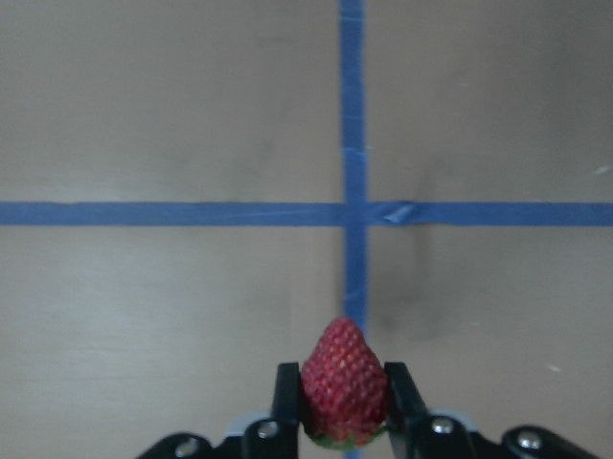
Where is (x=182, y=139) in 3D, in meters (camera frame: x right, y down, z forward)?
(-0.051, -0.037, 0.181)

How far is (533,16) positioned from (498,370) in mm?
148

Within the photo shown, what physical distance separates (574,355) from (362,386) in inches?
4.74

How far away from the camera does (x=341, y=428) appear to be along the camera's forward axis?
12.8 cm

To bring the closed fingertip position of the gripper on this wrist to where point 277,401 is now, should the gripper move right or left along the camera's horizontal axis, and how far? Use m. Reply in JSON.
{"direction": "left", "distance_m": 0.021}

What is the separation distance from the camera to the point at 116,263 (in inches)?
7.38

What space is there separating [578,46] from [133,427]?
0.25 m

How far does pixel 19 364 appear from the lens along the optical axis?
19.3cm

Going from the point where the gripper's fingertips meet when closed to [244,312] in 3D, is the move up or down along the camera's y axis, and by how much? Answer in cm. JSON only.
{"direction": "up", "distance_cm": 2.3}

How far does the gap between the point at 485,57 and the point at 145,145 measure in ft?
0.46

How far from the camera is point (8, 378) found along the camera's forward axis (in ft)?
0.64

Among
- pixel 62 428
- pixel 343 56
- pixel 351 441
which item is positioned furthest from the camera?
pixel 62 428

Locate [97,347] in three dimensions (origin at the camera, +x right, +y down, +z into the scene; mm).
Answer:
(-91, 51, 192)

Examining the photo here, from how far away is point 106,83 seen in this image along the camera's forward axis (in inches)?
6.99

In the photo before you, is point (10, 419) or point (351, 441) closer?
point (351, 441)

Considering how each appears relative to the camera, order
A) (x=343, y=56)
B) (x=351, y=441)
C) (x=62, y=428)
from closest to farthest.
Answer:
(x=351, y=441), (x=343, y=56), (x=62, y=428)

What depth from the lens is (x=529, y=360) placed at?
0.640 feet

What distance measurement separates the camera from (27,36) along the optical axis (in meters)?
0.17

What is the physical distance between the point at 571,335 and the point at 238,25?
0.629 feet

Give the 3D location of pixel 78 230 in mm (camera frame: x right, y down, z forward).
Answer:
(-96, 0, 185)

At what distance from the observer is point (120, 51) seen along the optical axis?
0.18m

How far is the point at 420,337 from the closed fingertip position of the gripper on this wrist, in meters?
0.05

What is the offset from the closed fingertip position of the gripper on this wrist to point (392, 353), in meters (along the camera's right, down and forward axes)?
(0.025, -0.004, 0.034)

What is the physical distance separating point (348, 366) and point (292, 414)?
0.02 meters

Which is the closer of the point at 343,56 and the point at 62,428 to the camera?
the point at 343,56

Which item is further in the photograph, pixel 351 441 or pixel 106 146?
pixel 106 146

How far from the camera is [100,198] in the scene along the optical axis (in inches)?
7.24
